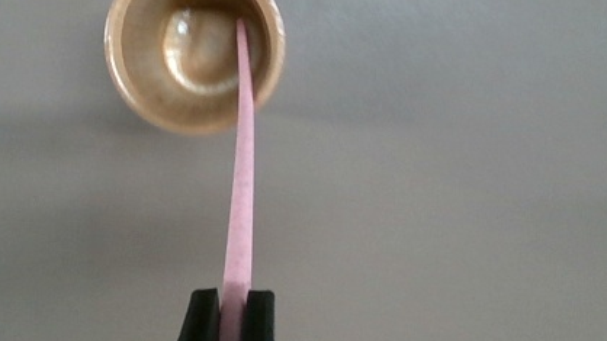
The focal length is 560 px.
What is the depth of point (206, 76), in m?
0.33
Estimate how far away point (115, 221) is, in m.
0.38
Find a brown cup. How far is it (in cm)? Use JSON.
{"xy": [170, 28], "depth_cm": 32.4}
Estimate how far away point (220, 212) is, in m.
0.38
